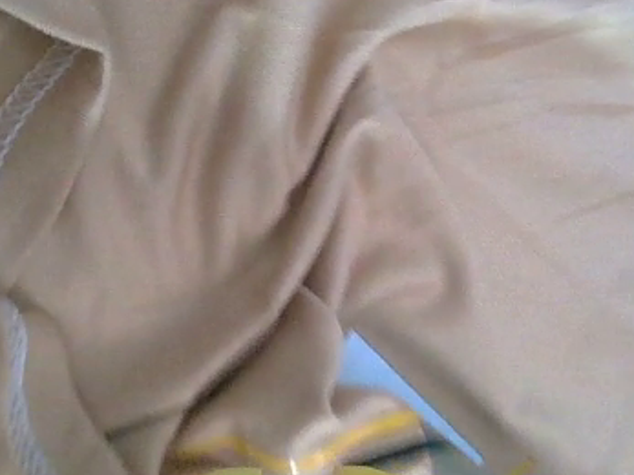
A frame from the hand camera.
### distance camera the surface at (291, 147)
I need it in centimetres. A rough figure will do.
The depth is 16 cm.

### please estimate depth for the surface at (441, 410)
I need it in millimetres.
Estimated at 190 mm.

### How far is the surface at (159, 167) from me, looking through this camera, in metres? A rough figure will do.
0.14 m from the camera.

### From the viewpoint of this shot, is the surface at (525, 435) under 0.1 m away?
no

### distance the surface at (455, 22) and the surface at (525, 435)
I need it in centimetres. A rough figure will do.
12 cm

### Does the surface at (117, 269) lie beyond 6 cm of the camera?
yes

